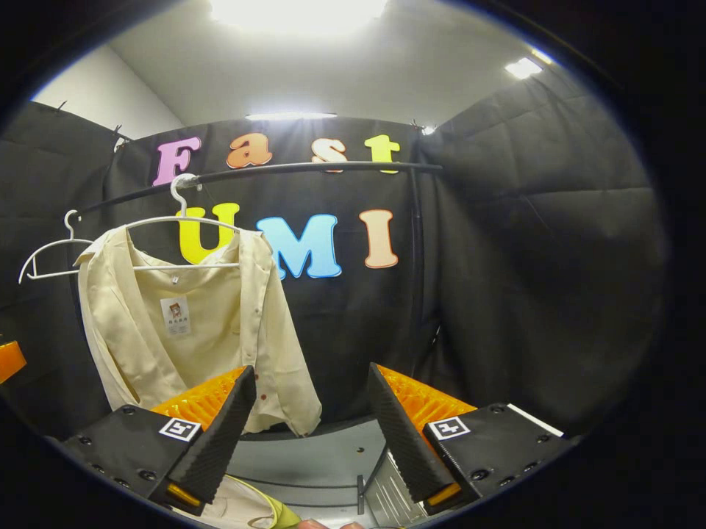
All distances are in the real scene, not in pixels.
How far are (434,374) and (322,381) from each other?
572mm

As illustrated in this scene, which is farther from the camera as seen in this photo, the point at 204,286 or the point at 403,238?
the point at 403,238

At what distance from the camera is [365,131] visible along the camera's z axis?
1082 mm

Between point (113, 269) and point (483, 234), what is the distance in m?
1.100

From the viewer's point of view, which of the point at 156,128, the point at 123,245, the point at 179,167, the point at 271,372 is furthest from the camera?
the point at 156,128

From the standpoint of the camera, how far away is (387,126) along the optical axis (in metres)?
1.123

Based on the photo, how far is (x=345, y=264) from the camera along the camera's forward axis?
101.9cm

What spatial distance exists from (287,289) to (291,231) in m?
0.281

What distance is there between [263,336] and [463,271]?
834 mm

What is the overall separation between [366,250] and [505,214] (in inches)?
24.56

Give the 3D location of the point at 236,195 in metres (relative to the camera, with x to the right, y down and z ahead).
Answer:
(-0.502, -0.353, 0.901)

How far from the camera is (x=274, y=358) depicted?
485 mm

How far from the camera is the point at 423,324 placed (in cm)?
109.3

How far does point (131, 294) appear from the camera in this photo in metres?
0.246

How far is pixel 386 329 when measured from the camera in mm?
1094

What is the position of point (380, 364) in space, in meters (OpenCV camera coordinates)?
(0.160, 0.574, 1.102)

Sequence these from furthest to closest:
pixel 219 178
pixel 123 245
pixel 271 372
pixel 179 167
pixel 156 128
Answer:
pixel 156 128
pixel 179 167
pixel 271 372
pixel 219 178
pixel 123 245

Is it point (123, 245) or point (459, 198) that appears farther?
point (459, 198)

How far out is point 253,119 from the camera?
0.915 metres

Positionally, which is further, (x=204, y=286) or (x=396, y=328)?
(x=396, y=328)

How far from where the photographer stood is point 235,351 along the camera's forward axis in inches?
17.71

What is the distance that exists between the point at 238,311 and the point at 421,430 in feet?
1.547

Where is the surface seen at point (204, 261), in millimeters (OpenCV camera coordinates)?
(-300, -9, 406)
